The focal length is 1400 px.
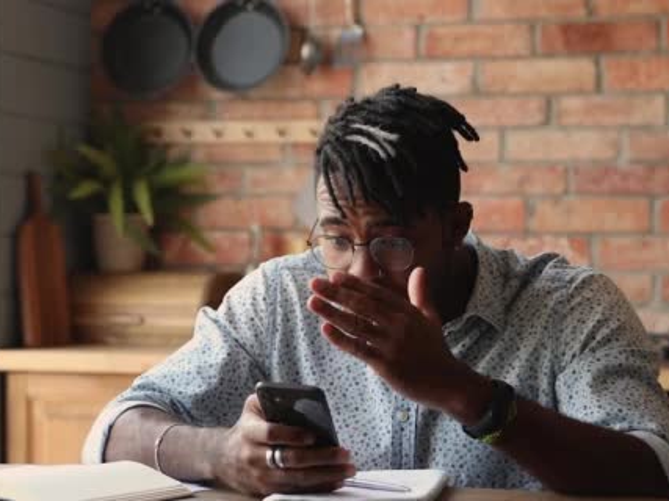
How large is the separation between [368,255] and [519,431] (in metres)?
0.33

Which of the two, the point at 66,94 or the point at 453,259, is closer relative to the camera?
the point at 453,259

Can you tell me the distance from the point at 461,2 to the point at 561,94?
35 cm

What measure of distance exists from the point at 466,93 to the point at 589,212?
0.44 m

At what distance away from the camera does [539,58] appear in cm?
352

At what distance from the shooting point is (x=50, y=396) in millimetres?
3339

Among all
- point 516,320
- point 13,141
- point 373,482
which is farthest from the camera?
point 13,141

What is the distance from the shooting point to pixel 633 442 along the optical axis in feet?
6.07

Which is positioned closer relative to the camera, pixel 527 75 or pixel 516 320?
pixel 516 320

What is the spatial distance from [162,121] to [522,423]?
2191 millimetres

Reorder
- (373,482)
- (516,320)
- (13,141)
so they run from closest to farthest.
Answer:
(373,482) → (516,320) → (13,141)

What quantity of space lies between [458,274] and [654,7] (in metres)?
1.56

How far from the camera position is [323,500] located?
5.49ft

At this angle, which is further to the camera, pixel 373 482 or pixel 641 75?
pixel 641 75

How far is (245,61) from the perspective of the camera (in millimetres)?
3720

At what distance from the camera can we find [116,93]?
12.6ft

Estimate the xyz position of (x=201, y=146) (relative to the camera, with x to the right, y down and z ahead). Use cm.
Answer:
(-36, -28, 377)

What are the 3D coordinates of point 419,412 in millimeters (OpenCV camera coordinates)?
(127, 243, 2096)

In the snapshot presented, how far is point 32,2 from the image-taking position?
139 inches

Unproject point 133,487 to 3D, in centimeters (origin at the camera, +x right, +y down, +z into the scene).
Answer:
(-25, 30, 176)

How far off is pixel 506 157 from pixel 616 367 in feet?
5.35

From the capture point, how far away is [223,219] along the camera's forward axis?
12.4 ft

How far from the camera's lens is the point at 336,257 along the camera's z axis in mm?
1985
